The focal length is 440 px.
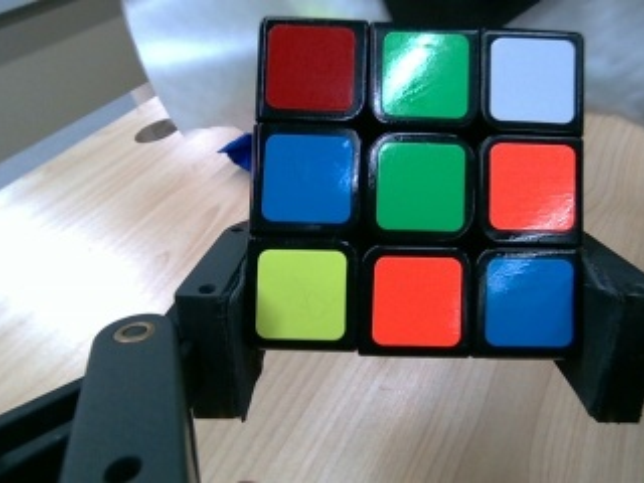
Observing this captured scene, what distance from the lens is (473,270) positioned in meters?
0.080

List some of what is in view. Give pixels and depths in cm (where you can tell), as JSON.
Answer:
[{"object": "white sheet", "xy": [200, 61]}, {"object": "scrambled colour cube", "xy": [415, 186], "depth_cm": 8.0}]

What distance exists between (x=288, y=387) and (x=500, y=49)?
0.162 meters

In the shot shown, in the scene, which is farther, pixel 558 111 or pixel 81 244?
pixel 81 244

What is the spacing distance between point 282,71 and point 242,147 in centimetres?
25.6

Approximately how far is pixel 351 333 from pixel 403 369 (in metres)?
0.119

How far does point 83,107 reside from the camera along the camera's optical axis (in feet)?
5.050

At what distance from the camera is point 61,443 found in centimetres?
6.6

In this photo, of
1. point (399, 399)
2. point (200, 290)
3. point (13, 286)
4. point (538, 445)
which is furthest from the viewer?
point (13, 286)

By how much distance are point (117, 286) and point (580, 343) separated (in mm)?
264

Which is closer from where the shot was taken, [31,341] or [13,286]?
[31,341]

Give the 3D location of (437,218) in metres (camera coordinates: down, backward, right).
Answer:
(-0.004, -0.080, 0.022)

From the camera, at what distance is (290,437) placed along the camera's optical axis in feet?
0.584

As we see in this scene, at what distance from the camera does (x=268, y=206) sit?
8.3cm

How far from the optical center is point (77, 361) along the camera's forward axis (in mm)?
238

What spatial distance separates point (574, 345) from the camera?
0.078 metres

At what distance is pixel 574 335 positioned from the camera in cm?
7.8

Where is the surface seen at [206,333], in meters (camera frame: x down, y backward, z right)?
(0.016, -0.075, -0.019)
